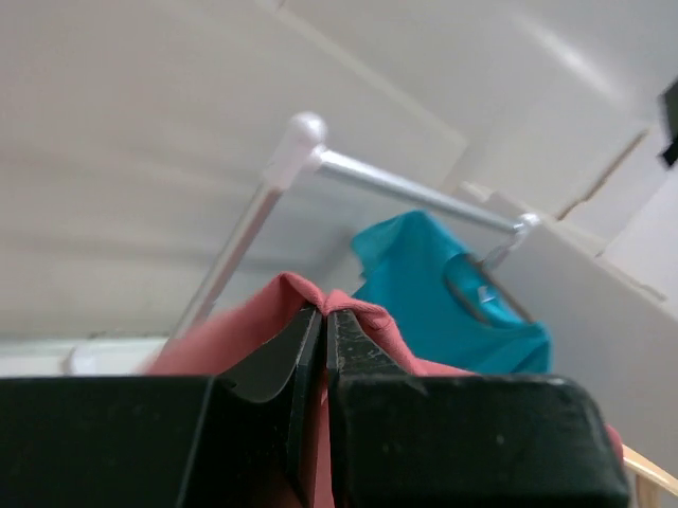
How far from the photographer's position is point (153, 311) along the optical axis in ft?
2.359

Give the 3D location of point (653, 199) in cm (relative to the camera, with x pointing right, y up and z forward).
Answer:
(130.1, 25.3, 171.4)

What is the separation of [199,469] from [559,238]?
850 mm

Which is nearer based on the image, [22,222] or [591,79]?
[22,222]

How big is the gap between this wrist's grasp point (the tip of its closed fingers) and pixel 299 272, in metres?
0.724

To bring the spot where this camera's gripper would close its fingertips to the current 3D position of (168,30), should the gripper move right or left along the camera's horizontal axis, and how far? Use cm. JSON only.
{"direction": "left", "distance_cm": 18.9}

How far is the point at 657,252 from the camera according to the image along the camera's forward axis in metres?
1.655

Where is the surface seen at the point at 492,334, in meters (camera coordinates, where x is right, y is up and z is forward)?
(0.233, -0.117, 0.642)

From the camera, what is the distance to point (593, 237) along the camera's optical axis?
1681mm

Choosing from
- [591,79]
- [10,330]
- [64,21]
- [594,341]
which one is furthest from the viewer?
[591,79]

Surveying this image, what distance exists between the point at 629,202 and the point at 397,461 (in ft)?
6.555

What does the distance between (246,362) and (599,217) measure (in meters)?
1.822

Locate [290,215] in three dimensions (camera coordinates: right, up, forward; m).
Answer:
(-0.093, 0.081, 0.751)

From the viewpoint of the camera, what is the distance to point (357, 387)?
0.111 ft

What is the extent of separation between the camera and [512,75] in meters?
0.850

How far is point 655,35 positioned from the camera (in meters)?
1.033

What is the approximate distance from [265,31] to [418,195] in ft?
0.962

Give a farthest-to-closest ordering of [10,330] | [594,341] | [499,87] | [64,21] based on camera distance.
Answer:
[499,87] → [594,341] → [10,330] → [64,21]

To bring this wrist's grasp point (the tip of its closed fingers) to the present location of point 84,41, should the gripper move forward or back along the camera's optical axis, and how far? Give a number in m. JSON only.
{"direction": "forward", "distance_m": 0.277}

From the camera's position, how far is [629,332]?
682 mm

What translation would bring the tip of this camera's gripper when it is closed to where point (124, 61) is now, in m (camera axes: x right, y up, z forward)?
(-0.237, 0.237, 0.307)

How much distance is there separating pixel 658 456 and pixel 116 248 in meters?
0.887

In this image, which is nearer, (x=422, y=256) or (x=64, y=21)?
(x=64, y=21)

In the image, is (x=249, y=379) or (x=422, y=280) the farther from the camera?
(x=422, y=280)

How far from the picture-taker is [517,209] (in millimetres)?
825

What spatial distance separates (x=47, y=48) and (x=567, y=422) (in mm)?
544

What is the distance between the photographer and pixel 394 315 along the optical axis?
76.0 centimetres
